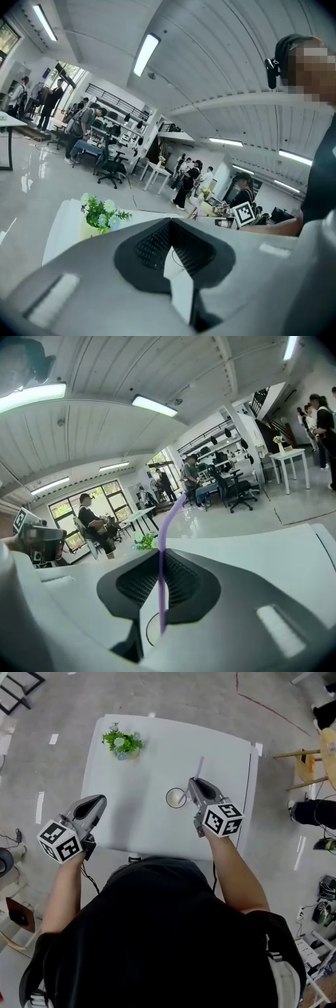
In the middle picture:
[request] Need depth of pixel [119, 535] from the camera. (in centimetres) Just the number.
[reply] 356.9
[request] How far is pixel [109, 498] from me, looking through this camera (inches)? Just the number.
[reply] 173.8
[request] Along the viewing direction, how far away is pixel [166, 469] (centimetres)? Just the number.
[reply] 540.2
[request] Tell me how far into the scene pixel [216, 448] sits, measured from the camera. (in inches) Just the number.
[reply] 93.7
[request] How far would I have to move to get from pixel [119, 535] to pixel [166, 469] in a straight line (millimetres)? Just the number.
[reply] 4099
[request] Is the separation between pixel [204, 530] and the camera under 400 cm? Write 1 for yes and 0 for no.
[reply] 1
